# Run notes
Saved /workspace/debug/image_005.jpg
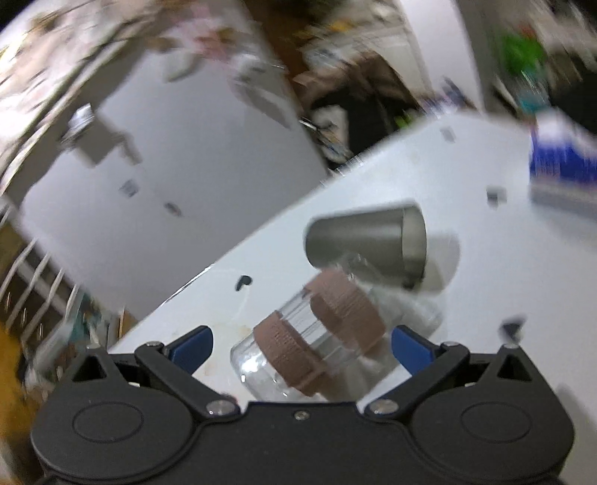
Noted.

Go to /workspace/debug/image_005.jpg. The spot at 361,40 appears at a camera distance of 159.2 cm.
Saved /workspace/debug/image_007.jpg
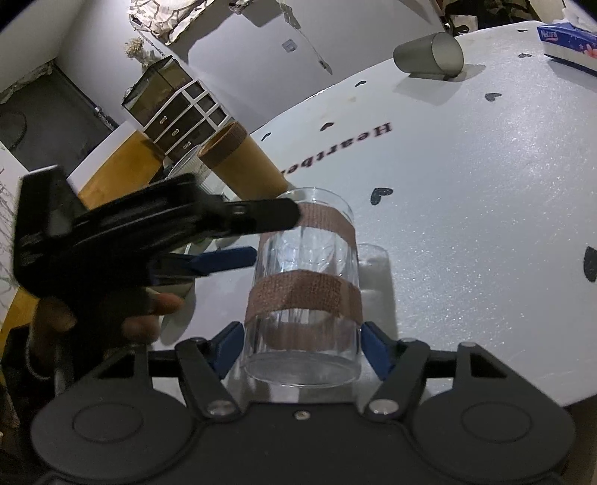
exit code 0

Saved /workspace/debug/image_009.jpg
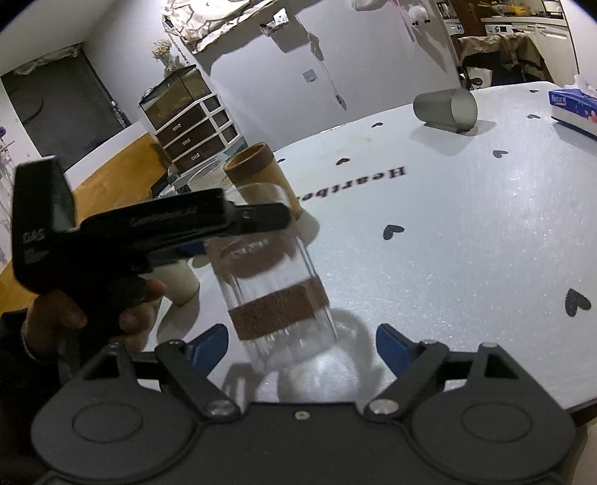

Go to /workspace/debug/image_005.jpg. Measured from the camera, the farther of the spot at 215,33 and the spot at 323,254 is the spot at 215,33.
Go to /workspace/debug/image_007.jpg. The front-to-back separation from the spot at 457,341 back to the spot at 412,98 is 19.4 cm.
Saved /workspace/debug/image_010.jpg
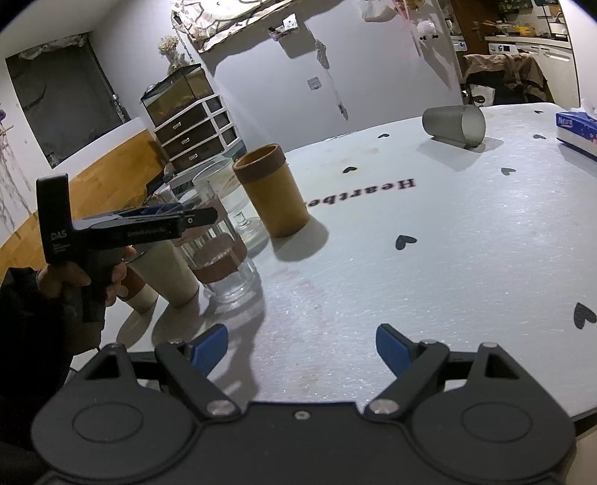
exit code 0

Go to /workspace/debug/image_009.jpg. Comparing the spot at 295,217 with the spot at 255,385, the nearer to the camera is the spot at 255,385.
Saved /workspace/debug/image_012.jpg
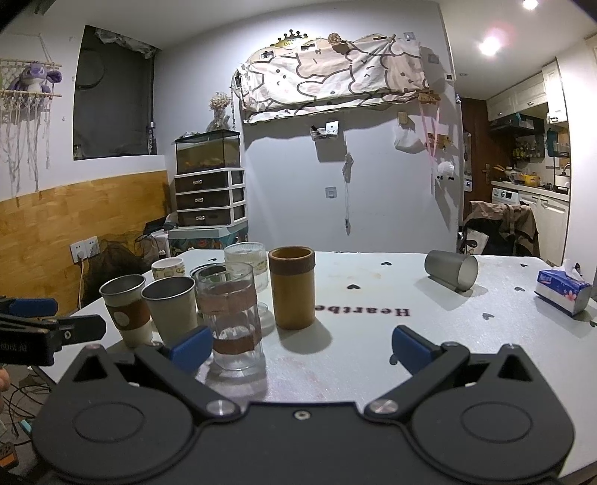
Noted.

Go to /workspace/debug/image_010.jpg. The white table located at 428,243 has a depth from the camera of 27.6 cm.
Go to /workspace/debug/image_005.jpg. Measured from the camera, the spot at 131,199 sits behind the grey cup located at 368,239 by 60.5 cm.
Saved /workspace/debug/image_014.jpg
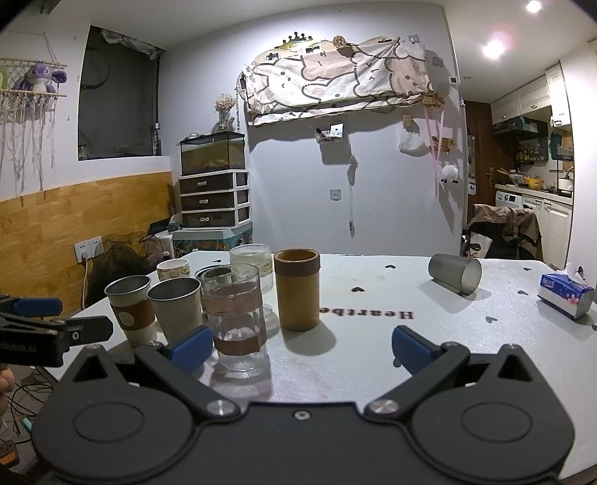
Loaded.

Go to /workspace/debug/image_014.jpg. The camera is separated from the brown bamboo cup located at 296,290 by 41.8 cm.
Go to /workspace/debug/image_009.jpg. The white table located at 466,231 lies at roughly 24.2 cm from the camera.
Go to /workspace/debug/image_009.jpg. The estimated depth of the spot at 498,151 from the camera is 30.4 cm.
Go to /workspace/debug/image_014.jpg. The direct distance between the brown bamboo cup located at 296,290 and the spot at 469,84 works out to 295.3 cm.
